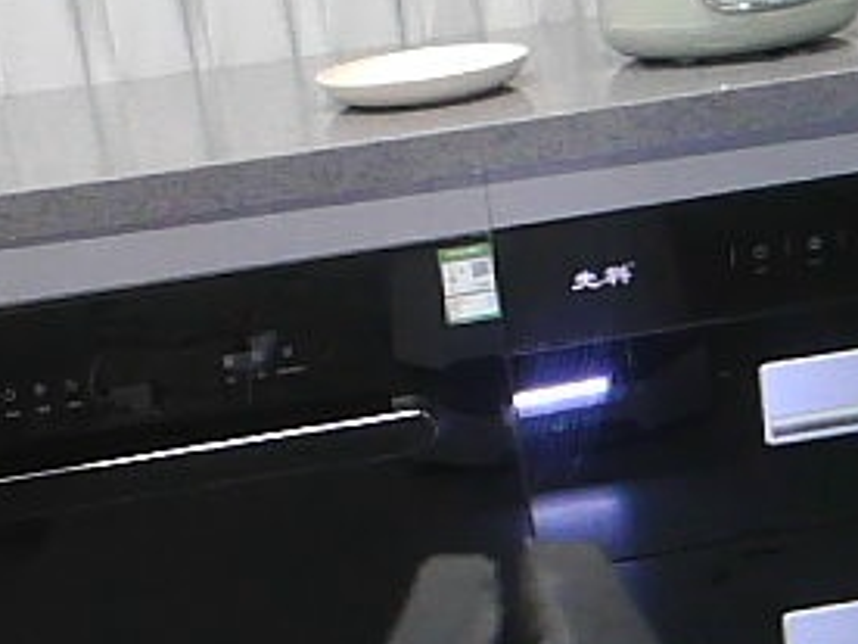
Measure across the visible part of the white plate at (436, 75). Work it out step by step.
True size ≈ 18.1 cm
Endpoints: (318, 89), (522, 66)
Size in the image = √((522 - 318)² + (89 - 66)²) = 205 px
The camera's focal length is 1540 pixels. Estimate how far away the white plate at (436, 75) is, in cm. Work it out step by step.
Depth = focal length × true size / size in the image = 1540 × 18.1 / 205 = 136.0 cm
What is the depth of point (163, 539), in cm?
129.6
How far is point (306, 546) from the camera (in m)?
1.313
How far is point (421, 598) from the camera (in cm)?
10.6
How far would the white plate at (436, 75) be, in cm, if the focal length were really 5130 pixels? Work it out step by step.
Depth = focal length × true size / size in the image = 5130 × 18.1 / 205 = 452.9 cm
